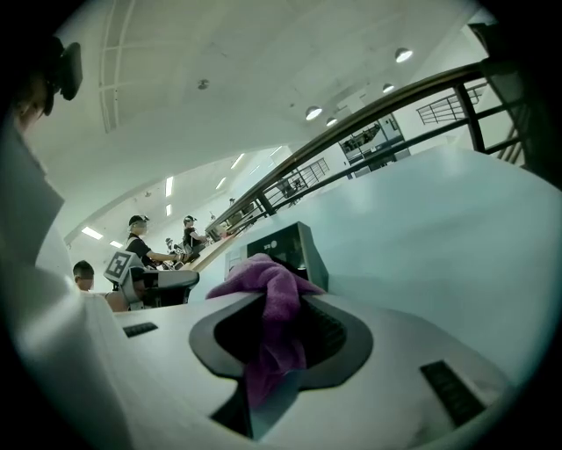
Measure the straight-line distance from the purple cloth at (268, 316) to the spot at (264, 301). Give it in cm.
1.2 cm
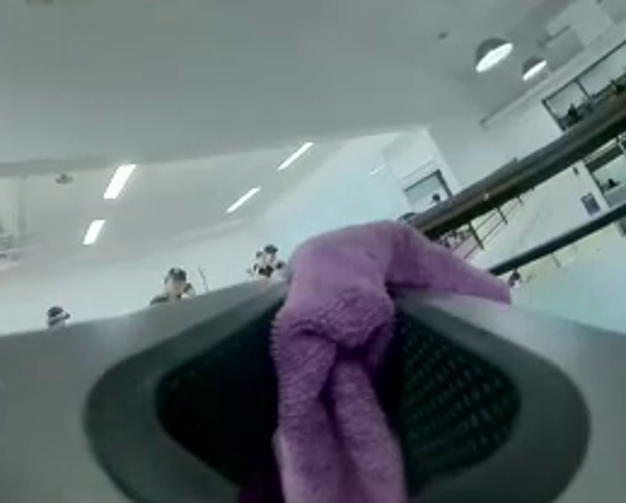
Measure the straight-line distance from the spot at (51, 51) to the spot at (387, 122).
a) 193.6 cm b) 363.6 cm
b
